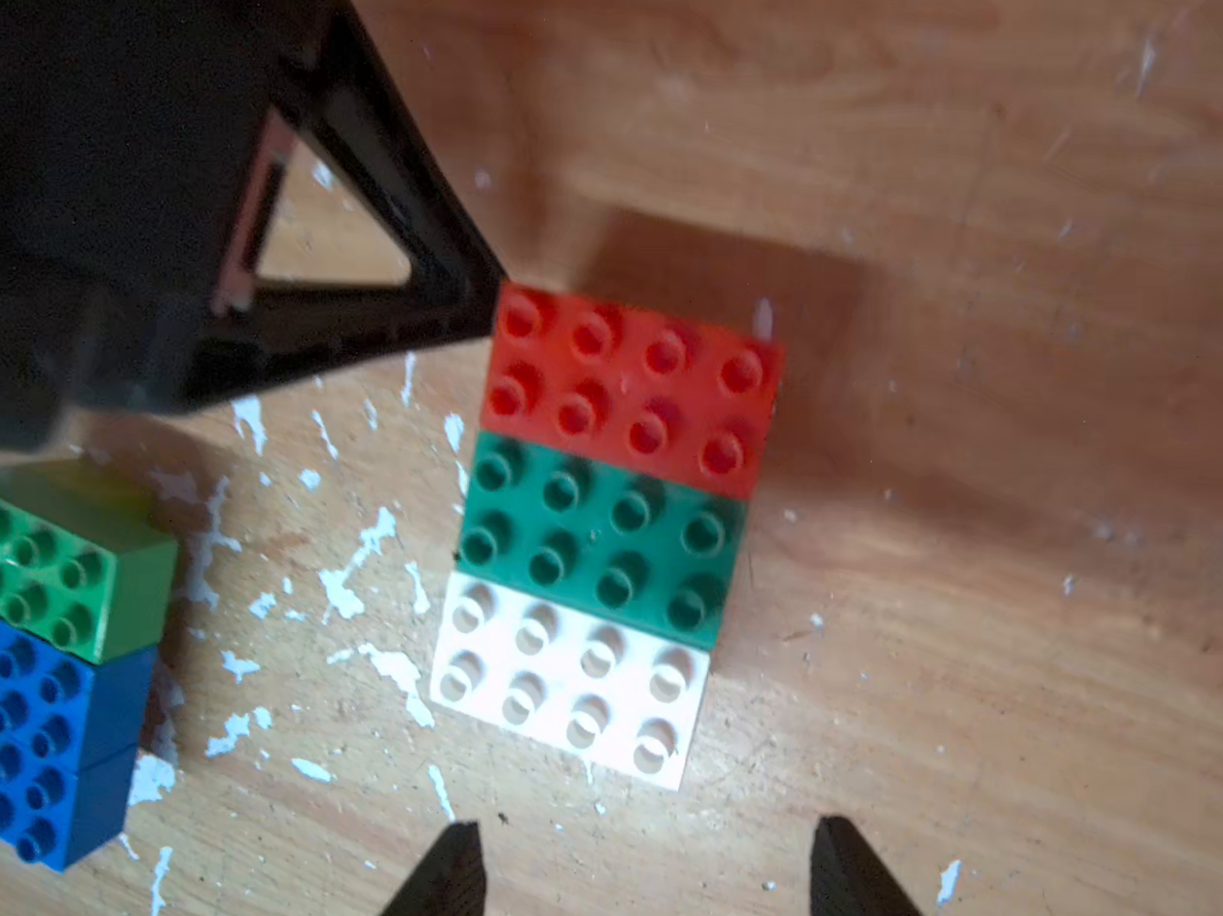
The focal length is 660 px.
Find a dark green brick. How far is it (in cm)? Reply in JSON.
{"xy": [614, 541], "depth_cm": 14.2}
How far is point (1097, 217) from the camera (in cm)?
15.2
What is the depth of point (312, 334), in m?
0.12
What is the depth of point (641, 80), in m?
0.17
